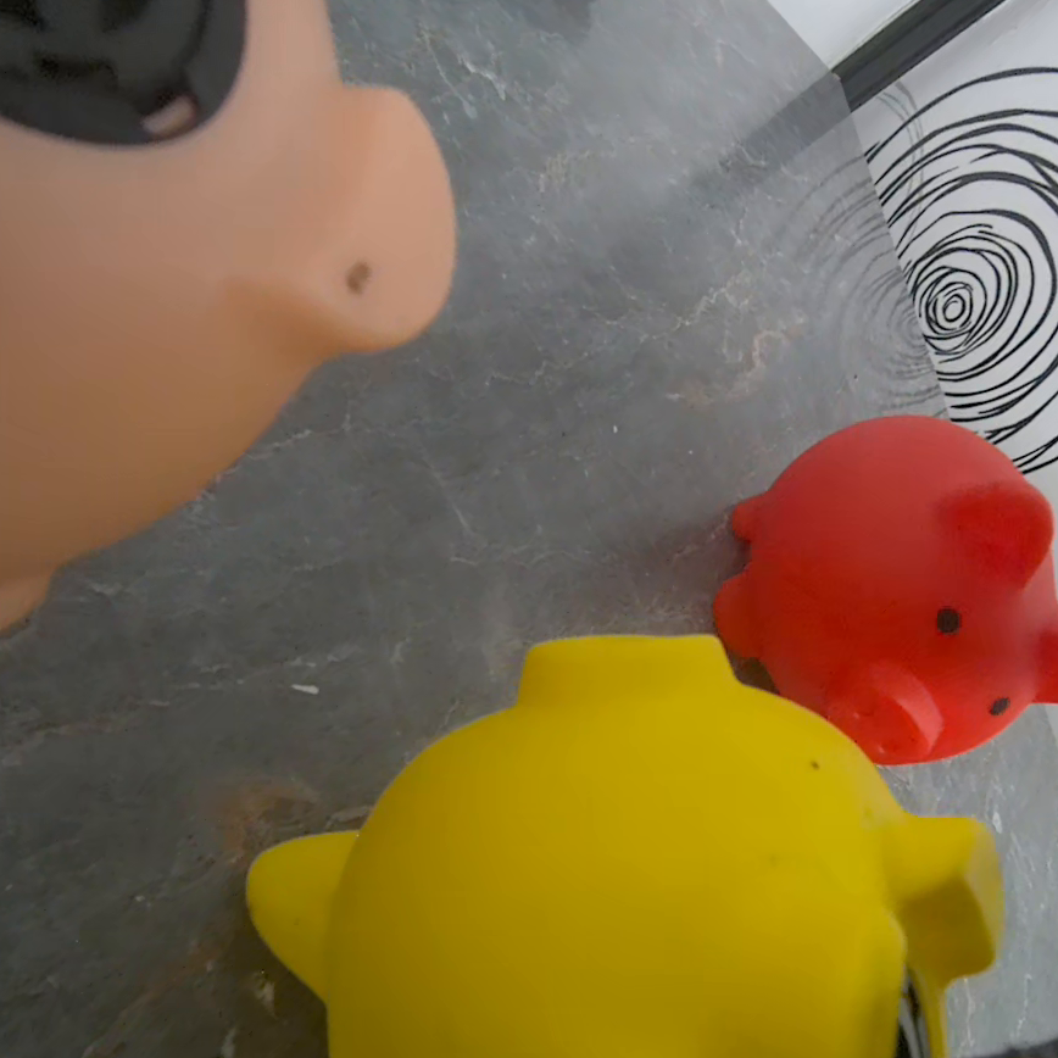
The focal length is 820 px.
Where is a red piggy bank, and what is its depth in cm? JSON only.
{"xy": [897, 616], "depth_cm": 24.4}
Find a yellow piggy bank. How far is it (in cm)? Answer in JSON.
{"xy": [638, 909], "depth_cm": 9.6}
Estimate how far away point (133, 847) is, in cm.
13.5
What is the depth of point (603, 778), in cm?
10.6
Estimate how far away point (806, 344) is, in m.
0.45
